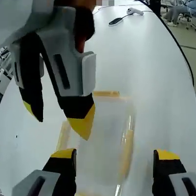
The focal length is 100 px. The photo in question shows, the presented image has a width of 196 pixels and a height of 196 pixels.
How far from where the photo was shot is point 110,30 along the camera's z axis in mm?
446

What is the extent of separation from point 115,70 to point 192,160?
304 millimetres

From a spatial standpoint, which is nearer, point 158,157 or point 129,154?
point 158,157

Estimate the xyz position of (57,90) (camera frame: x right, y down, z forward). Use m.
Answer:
(-0.033, -0.006, 0.079)

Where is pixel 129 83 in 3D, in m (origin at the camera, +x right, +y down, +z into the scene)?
(0.079, -0.036, 0.252)

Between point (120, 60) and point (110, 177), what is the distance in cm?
31.7

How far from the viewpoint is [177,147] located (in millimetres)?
143

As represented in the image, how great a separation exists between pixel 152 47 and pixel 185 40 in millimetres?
2119

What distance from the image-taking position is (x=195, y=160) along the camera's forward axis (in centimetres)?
10.9

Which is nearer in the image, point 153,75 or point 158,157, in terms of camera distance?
point 158,157

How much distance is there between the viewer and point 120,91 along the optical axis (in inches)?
9.84

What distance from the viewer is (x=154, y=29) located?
14.33 inches

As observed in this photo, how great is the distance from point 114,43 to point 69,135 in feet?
1.179

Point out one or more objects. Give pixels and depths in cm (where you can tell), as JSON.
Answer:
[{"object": "white table", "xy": [157, 79], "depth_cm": 23.2}, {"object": "yellow side latch", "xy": [126, 145], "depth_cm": 18.5}, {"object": "clear container", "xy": [100, 147]}]

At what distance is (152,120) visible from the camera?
0.624 feet

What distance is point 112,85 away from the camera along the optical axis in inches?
10.47

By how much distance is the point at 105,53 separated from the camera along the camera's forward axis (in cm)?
34.8

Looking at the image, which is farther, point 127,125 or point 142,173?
point 127,125
